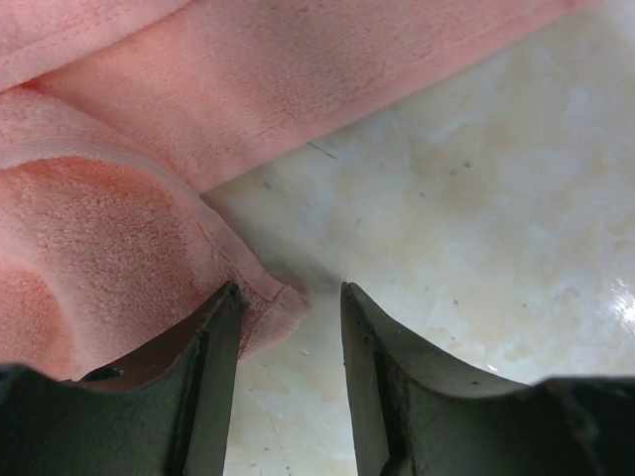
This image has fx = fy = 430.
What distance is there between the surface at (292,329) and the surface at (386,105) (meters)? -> 0.082 meters
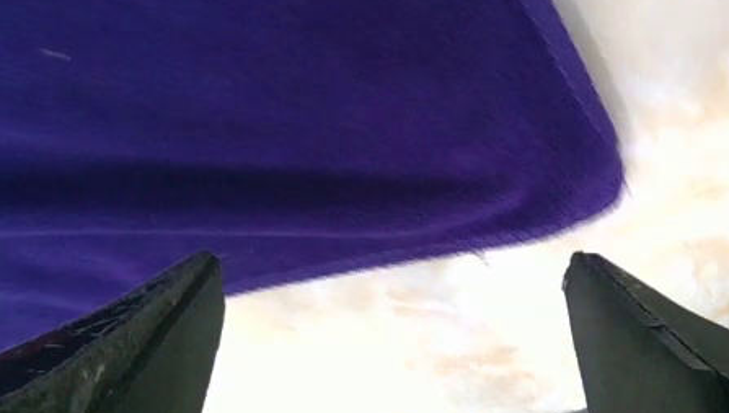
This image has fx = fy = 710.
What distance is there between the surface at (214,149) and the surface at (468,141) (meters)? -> 0.070 meters
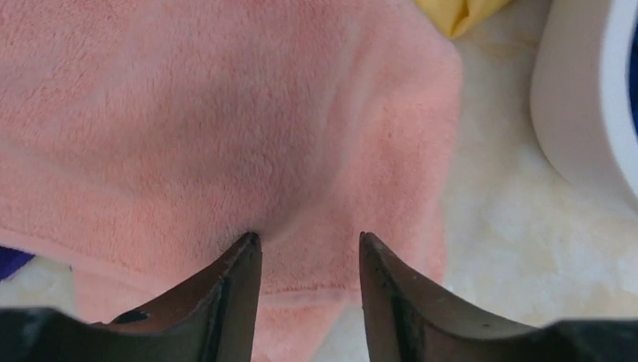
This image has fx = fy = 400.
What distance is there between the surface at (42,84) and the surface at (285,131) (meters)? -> 0.097 meters
